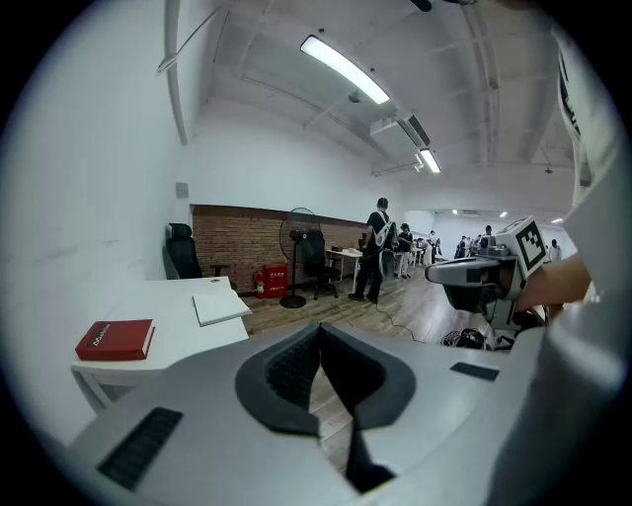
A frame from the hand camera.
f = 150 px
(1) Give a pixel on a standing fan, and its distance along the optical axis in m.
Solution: (296, 231), 2.08 meters
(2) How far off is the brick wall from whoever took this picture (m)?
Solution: Roughly 2.03 meters from the viewpoint.
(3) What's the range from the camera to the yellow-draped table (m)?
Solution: I don't see the yellow-draped table anywhere in the frame.
